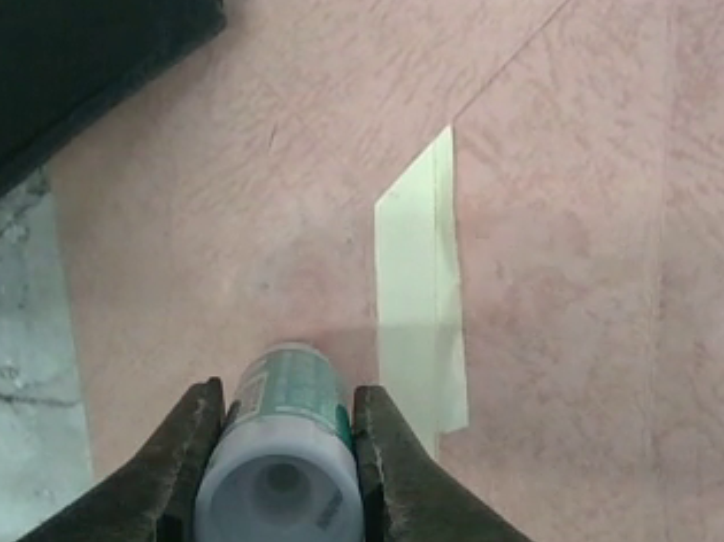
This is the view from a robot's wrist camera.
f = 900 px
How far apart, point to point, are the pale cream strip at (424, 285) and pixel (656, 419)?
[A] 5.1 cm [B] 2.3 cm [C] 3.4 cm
[A] 5.1 cm
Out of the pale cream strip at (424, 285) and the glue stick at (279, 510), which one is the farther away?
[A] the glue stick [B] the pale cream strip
[B] the pale cream strip
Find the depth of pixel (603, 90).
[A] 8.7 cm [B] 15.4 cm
[B] 15.4 cm
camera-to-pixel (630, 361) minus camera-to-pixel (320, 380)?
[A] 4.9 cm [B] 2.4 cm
[B] 2.4 cm
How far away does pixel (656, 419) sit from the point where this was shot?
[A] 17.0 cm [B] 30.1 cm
[A] 17.0 cm
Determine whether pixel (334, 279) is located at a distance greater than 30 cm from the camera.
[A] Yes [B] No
[B] No
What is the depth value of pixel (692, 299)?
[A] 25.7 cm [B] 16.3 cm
[B] 16.3 cm
